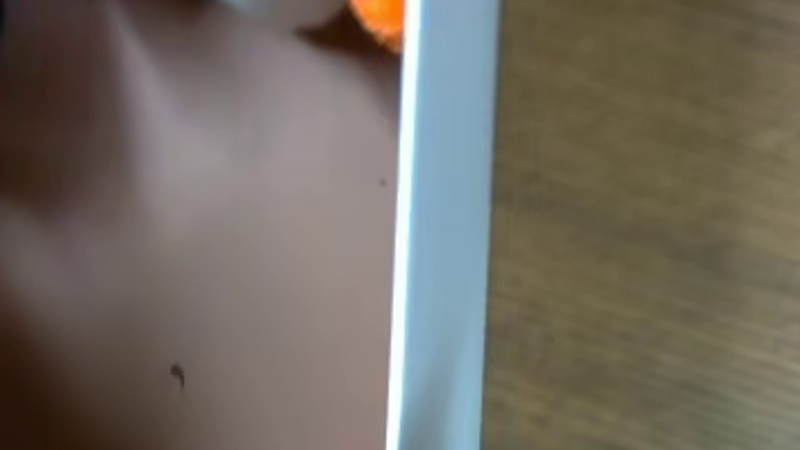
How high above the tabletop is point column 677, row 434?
Its height is 0.0 inches.
